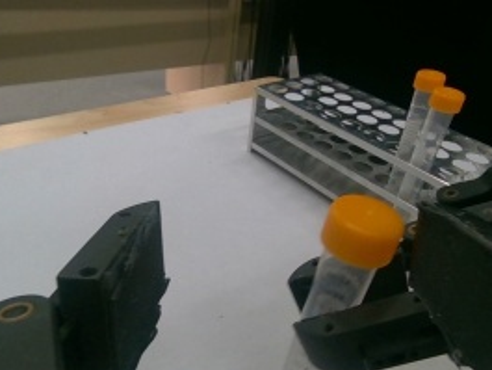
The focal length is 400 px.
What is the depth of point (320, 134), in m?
0.394
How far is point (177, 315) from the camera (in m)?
0.258
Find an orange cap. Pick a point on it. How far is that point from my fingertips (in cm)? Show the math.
Where the fingertips would meet: pixel (280, 249), depth ≈ 11.4 cm
Orange cap: pixel (362, 225), depth ≈ 10.6 cm
Ahead = object depth - fingertip depth = 10.6 - 11.4 = -0.8 cm
Right of the fingertips ≈ 2.1 cm
Down from the fingertips ≈ -0.7 cm
Distance = √(ahead² + right² + down²) = √((-0.8)² + 2.1² + (-0.7)²) = 2.4 cm
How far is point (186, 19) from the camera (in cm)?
159.0
